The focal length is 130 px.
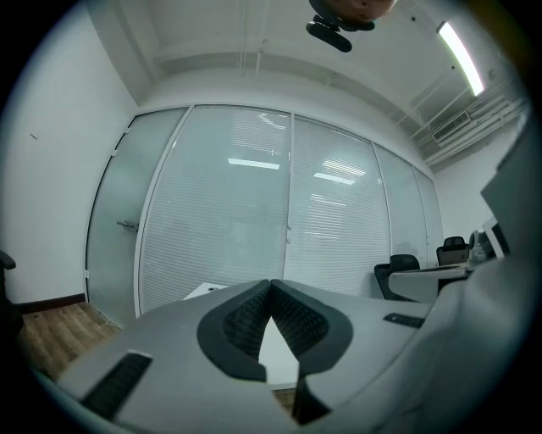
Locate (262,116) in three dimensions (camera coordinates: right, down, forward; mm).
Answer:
(-70, -905, 1014)

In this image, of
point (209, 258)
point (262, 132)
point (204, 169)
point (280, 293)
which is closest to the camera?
point (280, 293)

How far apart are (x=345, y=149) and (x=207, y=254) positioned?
57.59 inches

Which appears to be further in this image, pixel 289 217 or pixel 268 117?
pixel 268 117

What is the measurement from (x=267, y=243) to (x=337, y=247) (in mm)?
504

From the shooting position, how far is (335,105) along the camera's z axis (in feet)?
4.057

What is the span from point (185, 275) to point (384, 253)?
1545 millimetres

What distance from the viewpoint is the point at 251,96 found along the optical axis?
3.537ft

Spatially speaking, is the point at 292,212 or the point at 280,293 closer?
the point at 280,293

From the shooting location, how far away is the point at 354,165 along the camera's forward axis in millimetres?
1023

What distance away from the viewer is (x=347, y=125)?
3.780ft

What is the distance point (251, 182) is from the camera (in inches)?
33.81

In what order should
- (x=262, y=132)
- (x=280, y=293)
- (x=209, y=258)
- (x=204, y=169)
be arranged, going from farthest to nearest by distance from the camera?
(x=262, y=132)
(x=204, y=169)
(x=209, y=258)
(x=280, y=293)

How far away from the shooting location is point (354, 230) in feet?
2.878

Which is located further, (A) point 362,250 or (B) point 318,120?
(B) point 318,120

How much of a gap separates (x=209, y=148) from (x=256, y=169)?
408 millimetres

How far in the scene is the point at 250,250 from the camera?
767mm

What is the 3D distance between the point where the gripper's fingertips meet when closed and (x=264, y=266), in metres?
0.704

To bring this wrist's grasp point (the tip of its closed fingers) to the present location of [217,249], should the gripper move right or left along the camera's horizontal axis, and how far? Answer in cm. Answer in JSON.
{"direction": "left", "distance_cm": 33.0}

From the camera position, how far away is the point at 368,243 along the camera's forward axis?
869 mm

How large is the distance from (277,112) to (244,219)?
1.085 meters

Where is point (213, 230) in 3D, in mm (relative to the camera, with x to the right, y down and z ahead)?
(-348, 105, 756)

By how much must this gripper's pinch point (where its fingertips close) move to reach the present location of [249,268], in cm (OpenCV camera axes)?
(-13.2, 27.9, 63.3)

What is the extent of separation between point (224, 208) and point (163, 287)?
2.200ft

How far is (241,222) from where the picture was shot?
793 mm

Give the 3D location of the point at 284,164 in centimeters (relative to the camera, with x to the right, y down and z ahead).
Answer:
(10.9, -38.0, 92.6)

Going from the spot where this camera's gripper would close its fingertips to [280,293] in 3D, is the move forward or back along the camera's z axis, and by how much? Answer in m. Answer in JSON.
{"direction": "back", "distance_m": 0.021}
